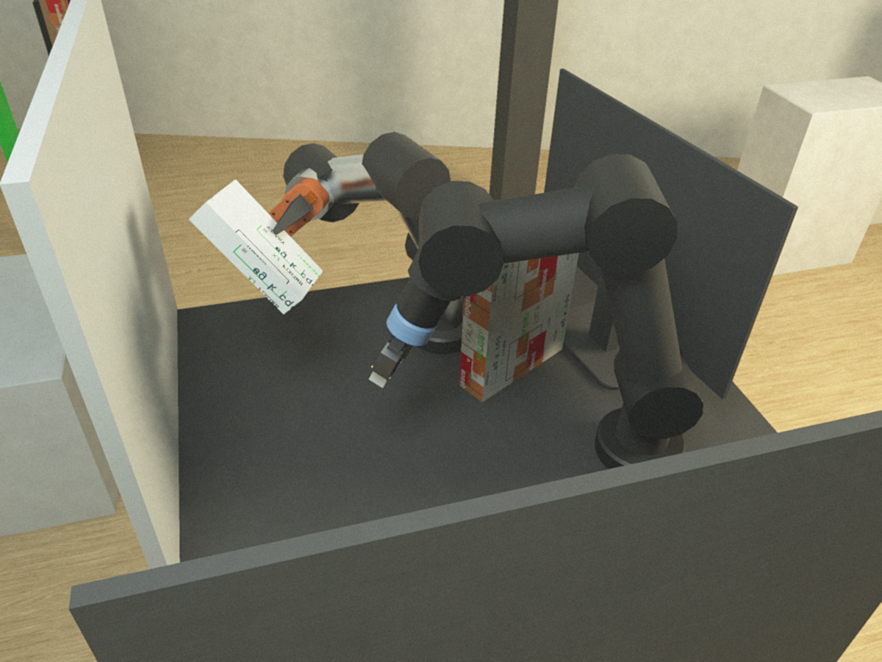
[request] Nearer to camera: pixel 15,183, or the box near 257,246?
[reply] That would be pixel 15,183.
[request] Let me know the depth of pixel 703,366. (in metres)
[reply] I'd say 1.109 m.
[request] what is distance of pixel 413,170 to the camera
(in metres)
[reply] About 1.031 m.
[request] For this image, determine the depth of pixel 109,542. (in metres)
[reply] Pixel 109,542 sits about 1.752 m away.
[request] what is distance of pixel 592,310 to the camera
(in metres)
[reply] Approximately 1.393 m.
